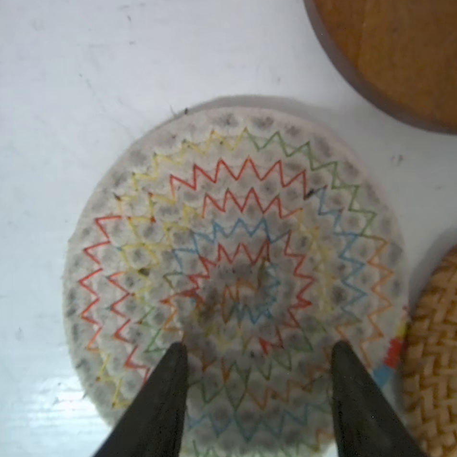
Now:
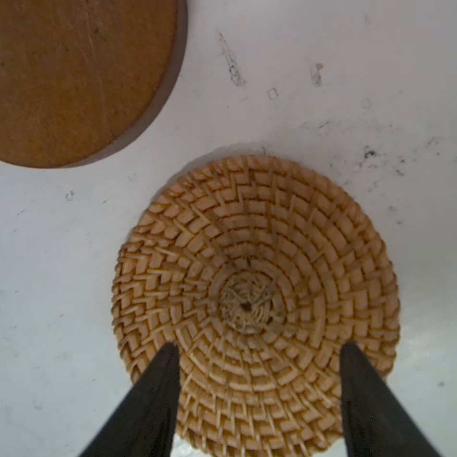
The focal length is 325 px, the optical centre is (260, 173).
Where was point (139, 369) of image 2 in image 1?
[424, 402]
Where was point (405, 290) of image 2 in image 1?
out of view
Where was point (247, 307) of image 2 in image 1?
out of view
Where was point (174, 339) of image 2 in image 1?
out of view
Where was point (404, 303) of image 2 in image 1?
out of view
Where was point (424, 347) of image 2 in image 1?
out of view
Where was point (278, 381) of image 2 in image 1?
out of view
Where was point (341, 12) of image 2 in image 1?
out of view
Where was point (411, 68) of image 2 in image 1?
out of view
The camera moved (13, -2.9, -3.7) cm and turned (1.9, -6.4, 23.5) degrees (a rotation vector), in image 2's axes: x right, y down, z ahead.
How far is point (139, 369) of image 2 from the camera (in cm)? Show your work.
In image 1: (424, 402)
Lens distortion: small, but non-square pixels can throw off triangulation
Estimated depth ≈ 12.7 cm
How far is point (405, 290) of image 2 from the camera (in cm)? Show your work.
In image 1: out of view, so can't triangulate
Estimated depth ≈ 12.0 cm
